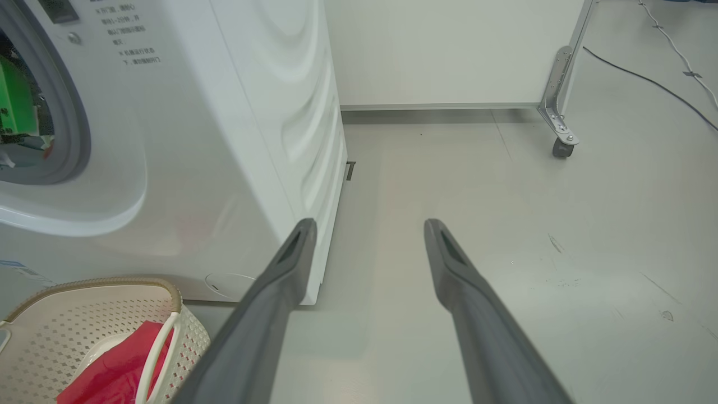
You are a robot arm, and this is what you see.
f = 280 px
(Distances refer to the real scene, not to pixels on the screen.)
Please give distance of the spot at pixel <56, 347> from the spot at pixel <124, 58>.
around 50.3 centimetres
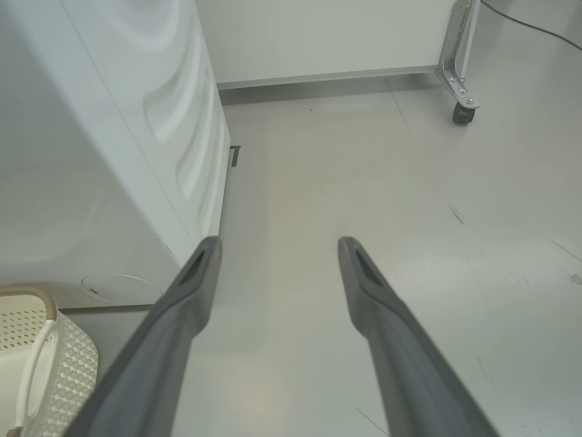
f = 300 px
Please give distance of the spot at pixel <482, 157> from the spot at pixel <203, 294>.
around 75.5 centimetres
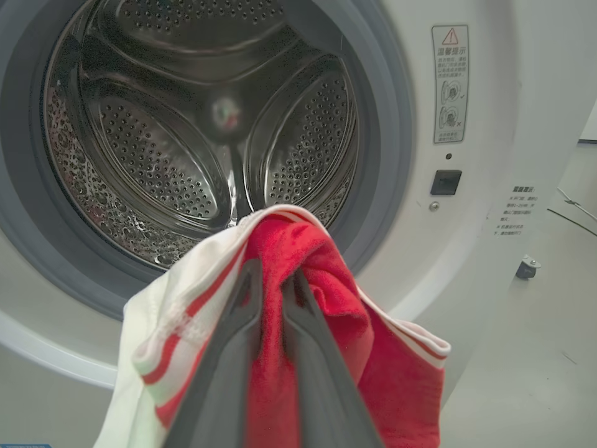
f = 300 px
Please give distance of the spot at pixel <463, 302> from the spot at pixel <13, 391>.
around 44.1 centimetres
